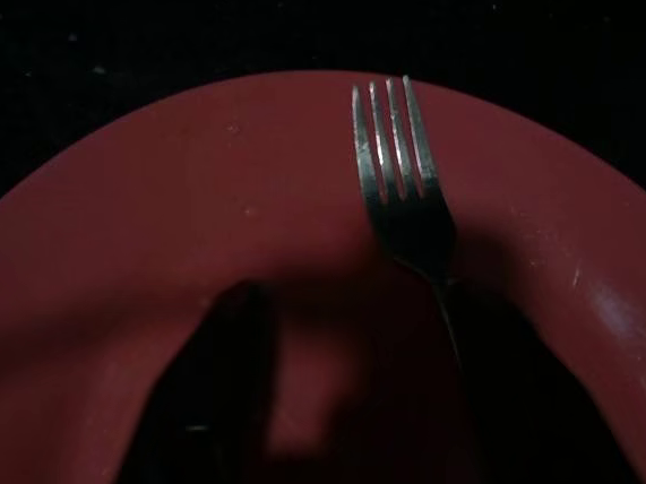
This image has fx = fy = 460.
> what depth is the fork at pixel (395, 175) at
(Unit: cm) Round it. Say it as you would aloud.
Eleven centimetres
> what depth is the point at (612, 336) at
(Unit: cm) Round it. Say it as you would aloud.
Ten centimetres
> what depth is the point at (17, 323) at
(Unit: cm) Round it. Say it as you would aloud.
Nine centimetres
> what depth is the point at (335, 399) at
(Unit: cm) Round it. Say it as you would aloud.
Ten centimetres
